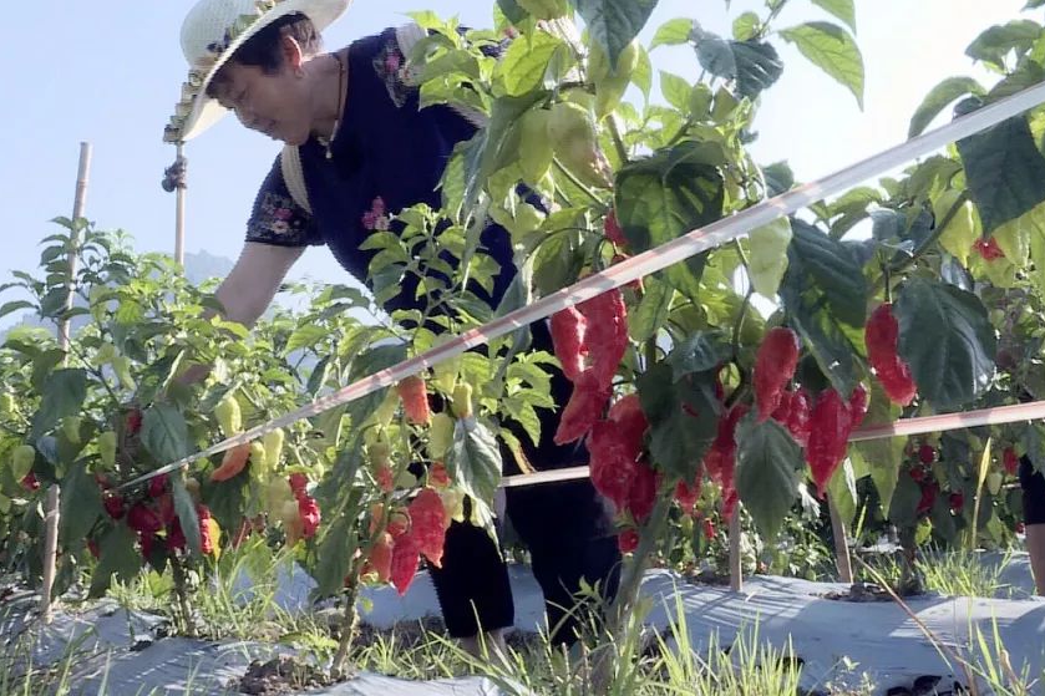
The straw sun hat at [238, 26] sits 7.5 ft from the camera.
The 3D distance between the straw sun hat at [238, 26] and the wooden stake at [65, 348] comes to 2.0 ft.
